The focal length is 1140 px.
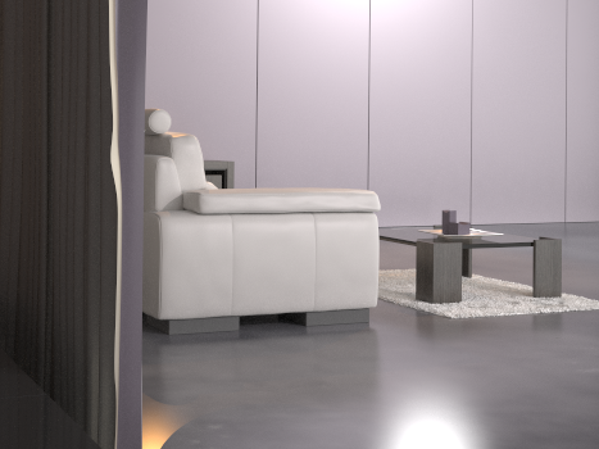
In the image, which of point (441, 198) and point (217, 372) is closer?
point (217, 372)

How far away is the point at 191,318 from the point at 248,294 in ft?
0.77

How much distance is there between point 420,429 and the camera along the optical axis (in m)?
3.00

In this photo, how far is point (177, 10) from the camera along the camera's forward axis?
8.57m

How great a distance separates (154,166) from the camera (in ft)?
14.5

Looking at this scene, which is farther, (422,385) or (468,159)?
(468,159)

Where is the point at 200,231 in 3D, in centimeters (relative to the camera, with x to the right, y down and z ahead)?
(-37, 2, 430)

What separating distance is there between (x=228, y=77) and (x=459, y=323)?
4.56 metres

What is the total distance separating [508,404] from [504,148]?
6832 mm

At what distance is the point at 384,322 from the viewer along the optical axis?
4662mm

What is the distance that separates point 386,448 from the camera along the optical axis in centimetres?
281

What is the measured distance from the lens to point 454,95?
965 centimetres

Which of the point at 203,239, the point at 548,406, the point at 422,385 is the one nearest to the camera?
the point at 548,406

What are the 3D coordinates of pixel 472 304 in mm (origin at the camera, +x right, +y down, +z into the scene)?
(764, 350, 5083)

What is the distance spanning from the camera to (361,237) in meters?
4.58

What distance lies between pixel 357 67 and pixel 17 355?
6567mm

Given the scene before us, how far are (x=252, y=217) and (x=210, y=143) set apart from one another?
4438 mm

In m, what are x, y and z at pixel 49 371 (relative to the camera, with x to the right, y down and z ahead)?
(-0.60, 0.35, 2.78)

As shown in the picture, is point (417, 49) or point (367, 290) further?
point (417, 49)

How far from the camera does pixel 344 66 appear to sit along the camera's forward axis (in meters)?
9.20

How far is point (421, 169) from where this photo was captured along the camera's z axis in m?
9.57

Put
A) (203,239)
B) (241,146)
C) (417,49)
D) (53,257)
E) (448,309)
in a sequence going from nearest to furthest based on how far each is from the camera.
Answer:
(53,257), (203,239), (448,309), (241,146), (417,49)

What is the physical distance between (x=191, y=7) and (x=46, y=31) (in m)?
6.04
